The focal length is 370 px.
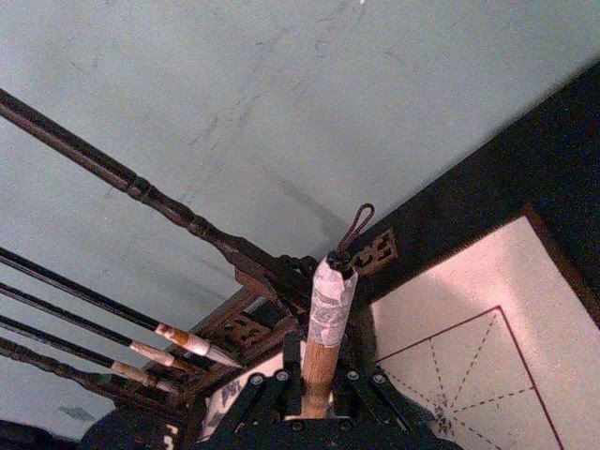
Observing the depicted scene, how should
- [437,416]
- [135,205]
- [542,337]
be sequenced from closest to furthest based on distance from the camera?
[542,337]
[437,416]
[135,205]

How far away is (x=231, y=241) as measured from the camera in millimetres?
236

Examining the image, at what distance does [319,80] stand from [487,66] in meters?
0.127

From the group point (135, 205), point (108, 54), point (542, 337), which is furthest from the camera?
point (135, 205)

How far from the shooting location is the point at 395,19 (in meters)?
0.257

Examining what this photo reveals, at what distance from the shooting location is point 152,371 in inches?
13.29

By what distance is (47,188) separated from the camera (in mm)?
369

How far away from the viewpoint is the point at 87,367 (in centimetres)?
62.0

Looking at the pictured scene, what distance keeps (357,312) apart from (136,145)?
0.241 metres

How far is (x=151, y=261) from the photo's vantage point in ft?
1.433

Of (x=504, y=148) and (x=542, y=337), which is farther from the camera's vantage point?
(x=504, y=148)

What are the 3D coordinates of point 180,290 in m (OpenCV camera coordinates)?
(-0.150, 0.083, 0.471)

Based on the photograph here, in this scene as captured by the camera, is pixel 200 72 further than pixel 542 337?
Yes

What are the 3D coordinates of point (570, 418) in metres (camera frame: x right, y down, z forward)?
(0.125, 0.089, 0.168)

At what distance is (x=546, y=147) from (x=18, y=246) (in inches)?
21.16

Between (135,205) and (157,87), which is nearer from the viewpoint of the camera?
(157,87)

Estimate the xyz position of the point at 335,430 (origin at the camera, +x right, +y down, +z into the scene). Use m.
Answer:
(0.011, 0.061, 0.108)

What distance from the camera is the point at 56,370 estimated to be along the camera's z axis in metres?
0.345

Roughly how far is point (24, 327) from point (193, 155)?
0.639ft

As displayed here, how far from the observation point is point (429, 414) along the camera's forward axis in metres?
0.217

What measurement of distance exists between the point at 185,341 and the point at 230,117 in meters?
0.185

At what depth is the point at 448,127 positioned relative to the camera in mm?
309

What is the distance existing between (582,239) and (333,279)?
17.3 centimetres
